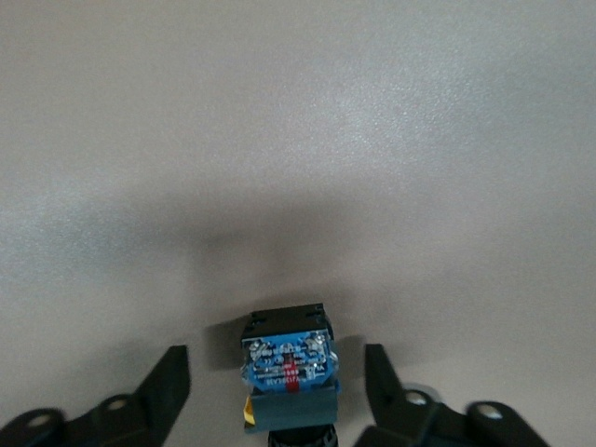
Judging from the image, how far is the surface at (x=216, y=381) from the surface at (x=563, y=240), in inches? 6.4 in.
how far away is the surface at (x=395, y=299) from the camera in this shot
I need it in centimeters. 15.6 cm.
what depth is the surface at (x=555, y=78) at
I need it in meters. 0.143 m.
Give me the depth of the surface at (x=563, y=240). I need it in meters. 0.152 m.
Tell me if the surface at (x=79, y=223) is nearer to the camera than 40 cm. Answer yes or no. Yes.
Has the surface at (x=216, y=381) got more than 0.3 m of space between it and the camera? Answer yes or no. No.
